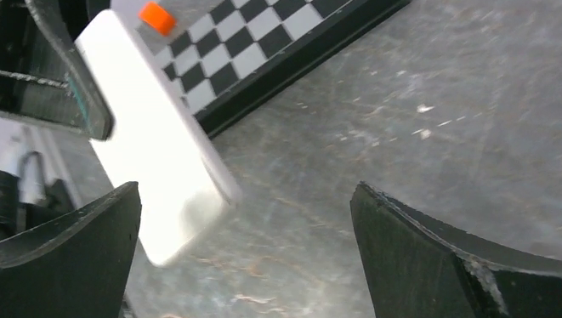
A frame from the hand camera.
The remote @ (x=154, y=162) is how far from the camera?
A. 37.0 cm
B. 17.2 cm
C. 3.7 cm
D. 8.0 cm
B.

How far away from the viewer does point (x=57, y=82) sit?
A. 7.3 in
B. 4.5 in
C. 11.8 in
A.

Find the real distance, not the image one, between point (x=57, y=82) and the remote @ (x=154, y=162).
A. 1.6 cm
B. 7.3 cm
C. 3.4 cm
B.

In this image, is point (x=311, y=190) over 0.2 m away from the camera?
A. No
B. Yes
B.

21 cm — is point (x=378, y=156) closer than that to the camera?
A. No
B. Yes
A.

